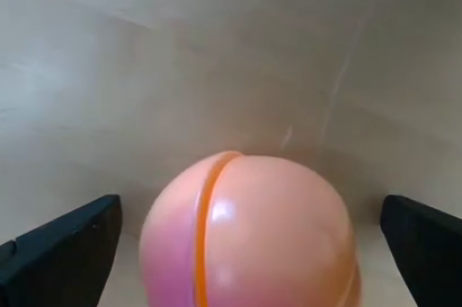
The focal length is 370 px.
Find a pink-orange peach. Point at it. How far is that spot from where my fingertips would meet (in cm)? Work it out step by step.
Where the fingertips would meet: pixel (262, 214), depth ≈ 11.0 cm
Pink-orange peach: pixel (248, 254), depth ≈ 7.4 cm
Forward = object depth − fingertip depth = 7.4 − 11.0 = -3.6 cm
Right of the fingertips ≈ -0.6 cm
Down from the fingertips ≈ 0.2 cm
Distance = √(forward² + right² + down²) = √((-3.6)² + (-0.6)² + 0.2²) = 3.7 cm
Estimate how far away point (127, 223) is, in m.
0.112
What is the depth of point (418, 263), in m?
0.092
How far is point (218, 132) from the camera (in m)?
0.107
